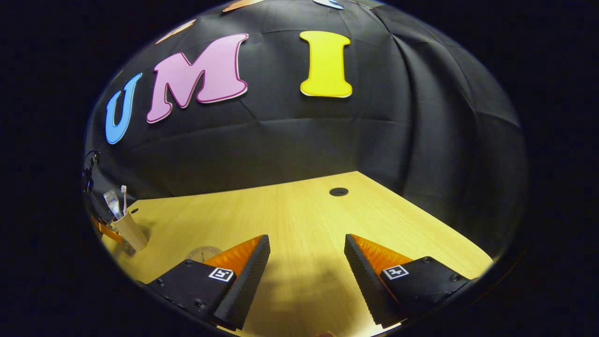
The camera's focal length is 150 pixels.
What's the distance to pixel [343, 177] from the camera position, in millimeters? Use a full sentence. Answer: The z-distance from the camera to pixel [343, 177] is 500 millimeters.
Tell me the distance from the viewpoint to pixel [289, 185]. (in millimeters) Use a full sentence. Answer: The range from the camera to pixel [289, 185] is 478 millimeters.
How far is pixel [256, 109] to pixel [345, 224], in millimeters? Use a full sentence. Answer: The estimated distance from pixel [345, 224] to pixel [256, 109] is 399 millimeters.
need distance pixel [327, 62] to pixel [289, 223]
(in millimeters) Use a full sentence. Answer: Measured in 3D, the distance from pixel [327, 62] to pixel [289, 223] is 521 millimeters.
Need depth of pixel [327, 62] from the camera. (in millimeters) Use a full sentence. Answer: In this image, the depth of pixel [327, 62] is roughly 342 millimeters.
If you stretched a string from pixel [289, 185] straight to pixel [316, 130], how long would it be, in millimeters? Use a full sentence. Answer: Going straight from pixel [289, 185] to pixel [316, 130] covers 213 millimeters.
